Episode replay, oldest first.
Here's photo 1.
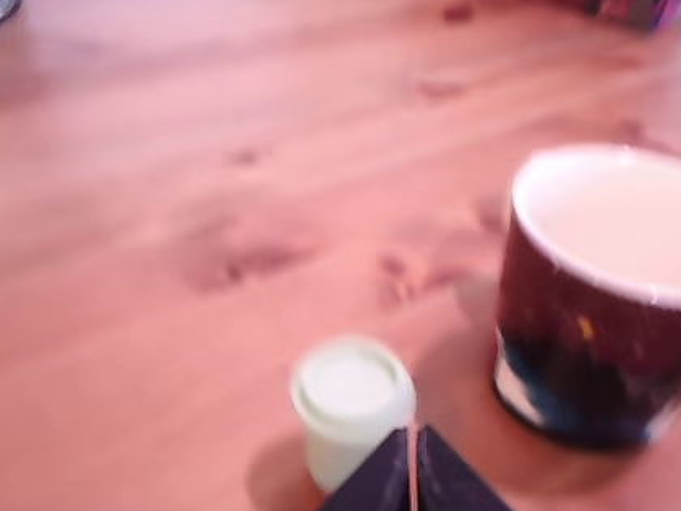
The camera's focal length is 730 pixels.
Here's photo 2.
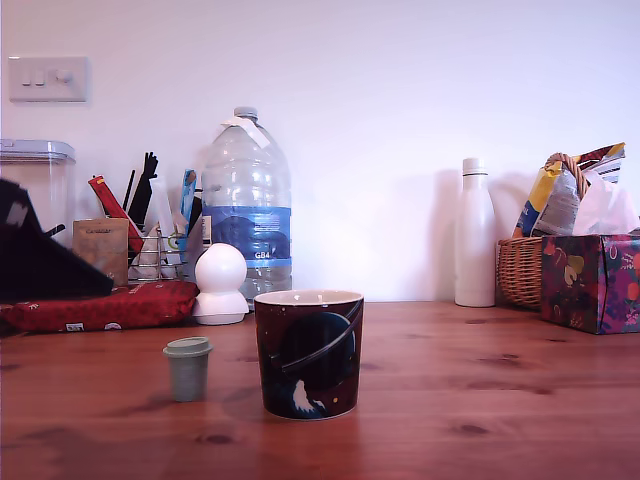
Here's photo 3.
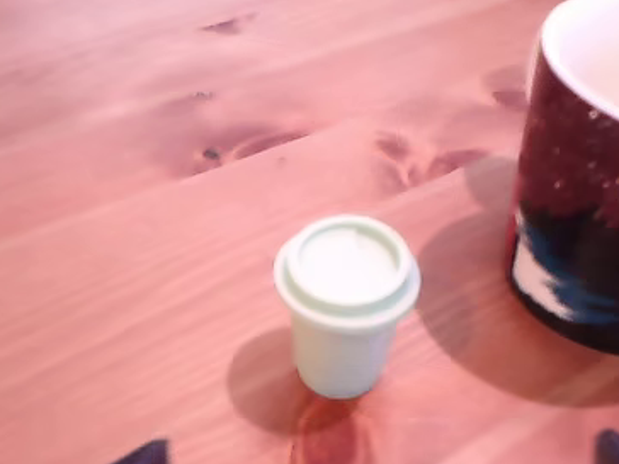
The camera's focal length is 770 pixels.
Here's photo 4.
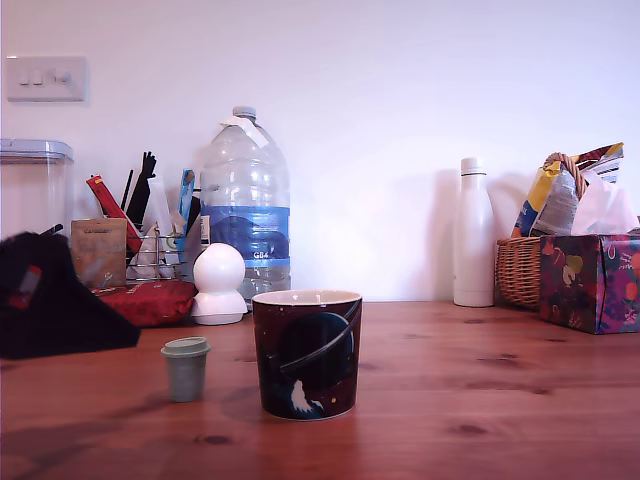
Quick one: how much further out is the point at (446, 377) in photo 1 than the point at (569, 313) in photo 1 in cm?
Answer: 6.1 cm
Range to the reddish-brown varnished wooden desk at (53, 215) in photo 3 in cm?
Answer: 26.0 cm
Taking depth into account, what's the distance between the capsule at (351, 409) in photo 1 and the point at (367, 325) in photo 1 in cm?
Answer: 9.0 cm
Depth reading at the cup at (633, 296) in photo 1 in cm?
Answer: 19.6 cm
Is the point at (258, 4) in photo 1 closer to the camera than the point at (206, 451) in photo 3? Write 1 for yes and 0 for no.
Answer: 0
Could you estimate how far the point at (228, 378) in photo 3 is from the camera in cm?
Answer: 21.2 cm
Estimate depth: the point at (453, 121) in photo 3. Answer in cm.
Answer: 31.2 cm
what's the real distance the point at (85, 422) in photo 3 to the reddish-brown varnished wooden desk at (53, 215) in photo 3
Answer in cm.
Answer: 8.6 cm
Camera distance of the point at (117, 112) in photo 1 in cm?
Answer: 41.6 cm
